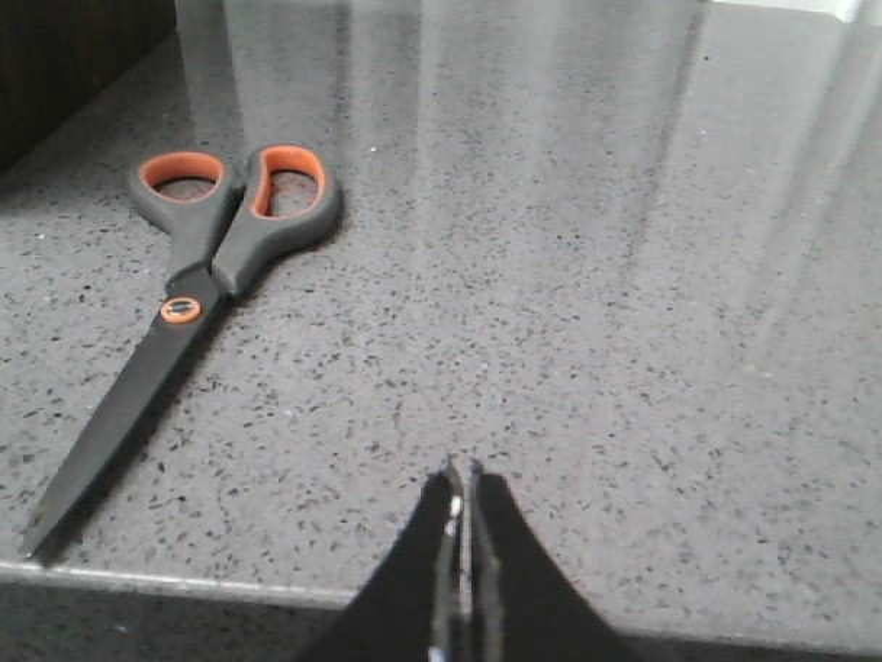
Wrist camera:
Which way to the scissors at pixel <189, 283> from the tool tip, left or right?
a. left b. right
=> a
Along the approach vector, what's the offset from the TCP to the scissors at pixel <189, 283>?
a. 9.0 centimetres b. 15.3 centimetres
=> a
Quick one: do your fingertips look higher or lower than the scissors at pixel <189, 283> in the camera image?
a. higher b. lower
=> b
